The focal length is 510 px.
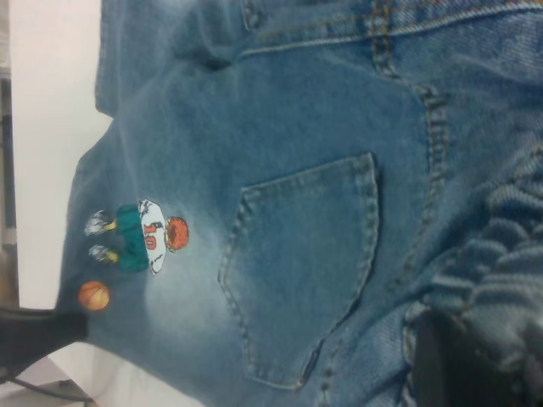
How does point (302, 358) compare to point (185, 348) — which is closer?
point (302, 358)

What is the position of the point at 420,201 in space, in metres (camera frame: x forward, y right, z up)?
(0.216, 0.064, 0.003)

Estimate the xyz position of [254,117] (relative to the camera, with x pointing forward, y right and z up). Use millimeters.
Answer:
(291, -7, 51)

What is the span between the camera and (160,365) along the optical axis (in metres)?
0.409

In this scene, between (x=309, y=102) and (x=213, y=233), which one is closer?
(x=309, y=102)

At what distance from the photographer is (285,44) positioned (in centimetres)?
26.9

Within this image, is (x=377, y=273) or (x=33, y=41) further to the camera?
(x=33, y=41)

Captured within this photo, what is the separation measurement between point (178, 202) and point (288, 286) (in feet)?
0.366

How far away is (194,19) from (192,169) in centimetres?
9.9

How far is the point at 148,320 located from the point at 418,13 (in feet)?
1.000

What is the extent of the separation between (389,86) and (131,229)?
0.274 meters

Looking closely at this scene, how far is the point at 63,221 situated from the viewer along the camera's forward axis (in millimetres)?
659

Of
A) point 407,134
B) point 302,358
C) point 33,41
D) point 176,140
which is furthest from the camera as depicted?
point 33,41

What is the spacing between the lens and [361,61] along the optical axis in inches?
9.32

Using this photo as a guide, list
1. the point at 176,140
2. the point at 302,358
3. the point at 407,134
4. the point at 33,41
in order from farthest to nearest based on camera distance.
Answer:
1. the point at 33,41
2. the point at 176,140
3. the point at 302,358
4. the point at 407,134

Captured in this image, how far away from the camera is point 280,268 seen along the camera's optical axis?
0.950ft

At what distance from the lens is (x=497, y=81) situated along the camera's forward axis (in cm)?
19.0

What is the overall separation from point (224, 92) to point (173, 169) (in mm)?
74

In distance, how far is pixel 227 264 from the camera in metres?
0.322

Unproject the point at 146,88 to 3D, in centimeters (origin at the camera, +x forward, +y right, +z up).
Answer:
(39.0, -9.1, 9.0)

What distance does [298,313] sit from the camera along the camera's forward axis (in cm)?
28.1

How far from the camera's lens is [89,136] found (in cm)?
57.7

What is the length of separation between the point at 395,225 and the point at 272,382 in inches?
5.16
